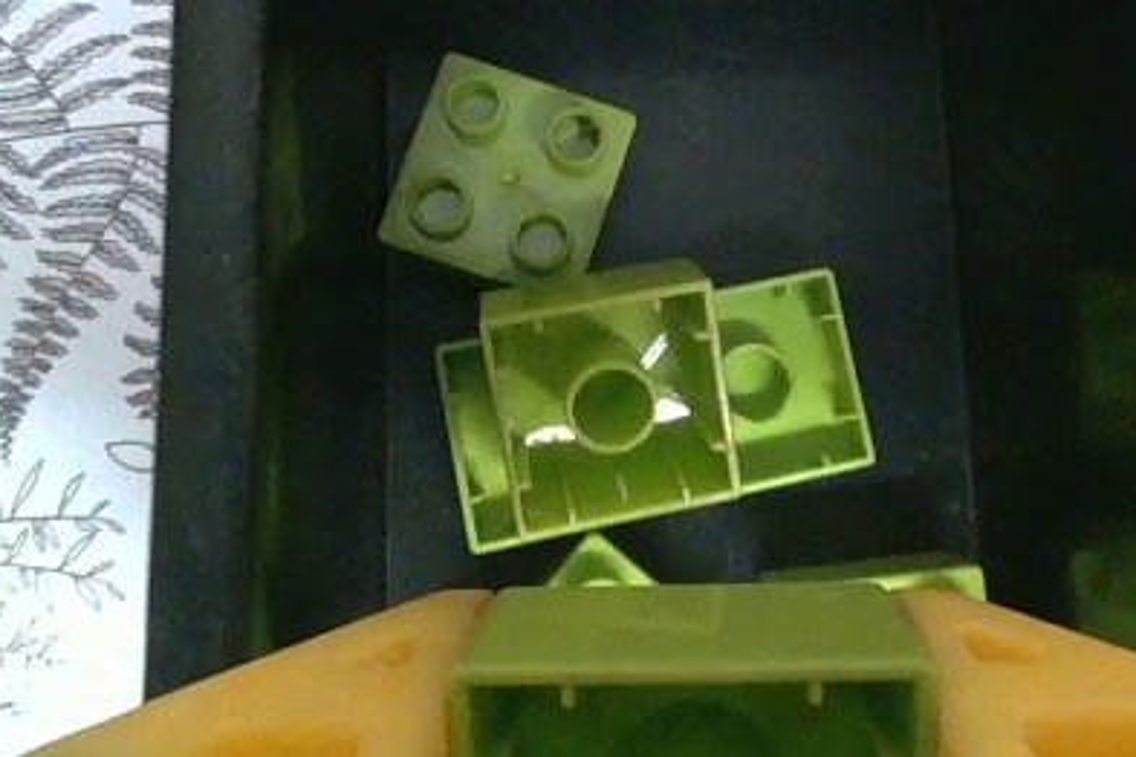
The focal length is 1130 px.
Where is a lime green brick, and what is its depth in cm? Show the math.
Location: (515, 160)
Edge pixels: (411, 145), (605, 212)
Size in pixels = sqrt((605 - 411)^2 + (212 - 145)^2) = 205 px
Real size: about 3.1 cm
Depth = focal length * real size / size in pixels = 1130 * 3.1 / 205 = 17.1 cm
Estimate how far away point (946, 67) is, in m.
0.199
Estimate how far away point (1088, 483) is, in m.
0.153
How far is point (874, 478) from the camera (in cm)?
19.0
